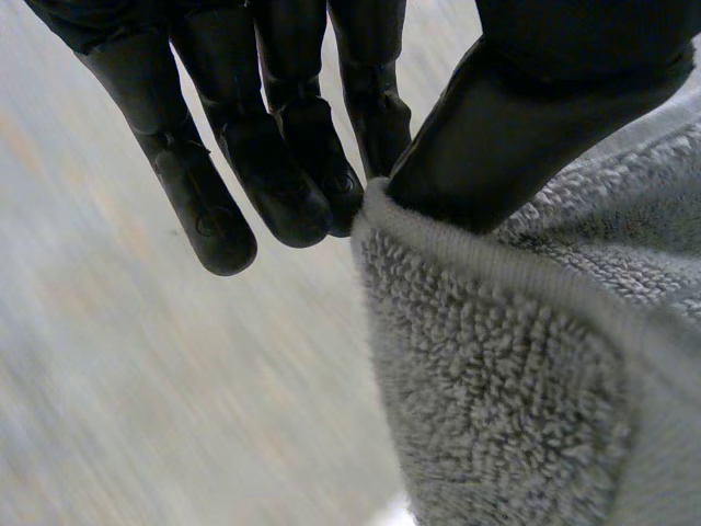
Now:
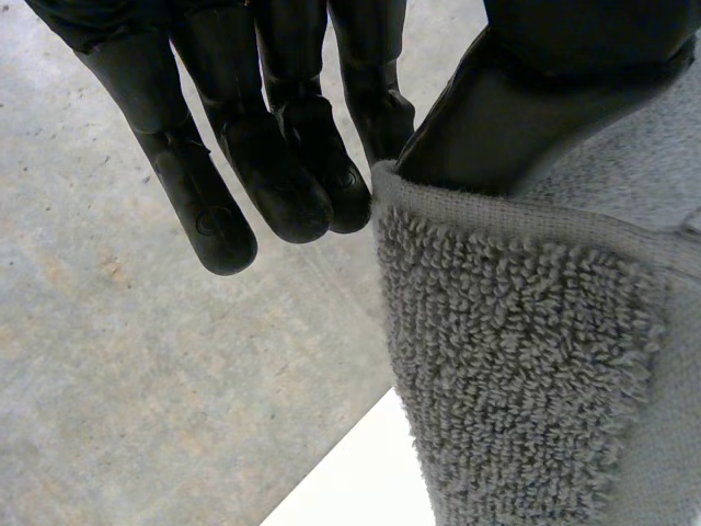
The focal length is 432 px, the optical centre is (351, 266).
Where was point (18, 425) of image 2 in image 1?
[82, 413]
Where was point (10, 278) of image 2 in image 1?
[85, 239]
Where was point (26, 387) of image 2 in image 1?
[94, 368]
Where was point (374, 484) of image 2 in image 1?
out of view
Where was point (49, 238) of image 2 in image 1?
[130, 195]
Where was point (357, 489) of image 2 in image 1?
out of view
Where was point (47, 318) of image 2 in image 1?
[122, 289]
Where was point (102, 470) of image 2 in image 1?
[172, 477]
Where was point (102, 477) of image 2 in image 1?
[171, 485]
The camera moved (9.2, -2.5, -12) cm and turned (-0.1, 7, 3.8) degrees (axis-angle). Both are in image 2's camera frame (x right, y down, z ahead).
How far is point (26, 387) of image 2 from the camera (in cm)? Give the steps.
Same point in image 1: (94, 368)
Lens distortion: small
With the camera's turn undone = (94, 368) rotated by (0.1, -7, -3.8) degrees = (25, 396)
Parallax in y = 396 − 387 = 9 px, too small to triangulate
Depth by eye ≈ 53.3 cm
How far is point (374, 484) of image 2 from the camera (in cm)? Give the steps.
Same point in image 1: out of view, so can't triangulate
Depth by eye ≈ 50.6 cm
